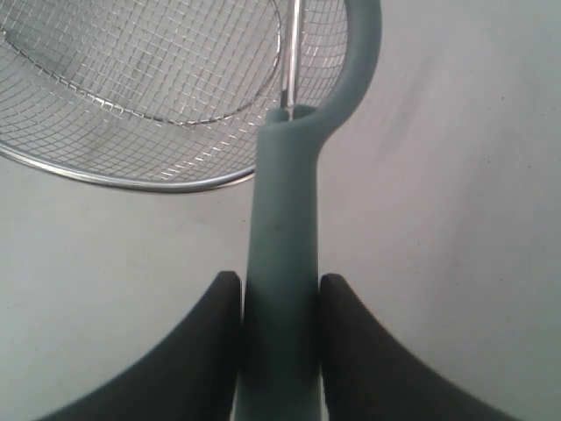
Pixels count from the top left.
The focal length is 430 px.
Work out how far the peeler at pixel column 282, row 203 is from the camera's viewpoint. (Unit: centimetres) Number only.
11.2
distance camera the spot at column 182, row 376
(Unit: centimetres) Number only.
6.8
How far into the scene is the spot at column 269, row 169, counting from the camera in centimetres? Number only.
11.6
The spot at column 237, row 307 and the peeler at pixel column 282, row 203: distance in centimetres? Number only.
2.8
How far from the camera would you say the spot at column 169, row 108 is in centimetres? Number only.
28.0
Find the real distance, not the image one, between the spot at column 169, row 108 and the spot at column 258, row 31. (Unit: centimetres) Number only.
7.5
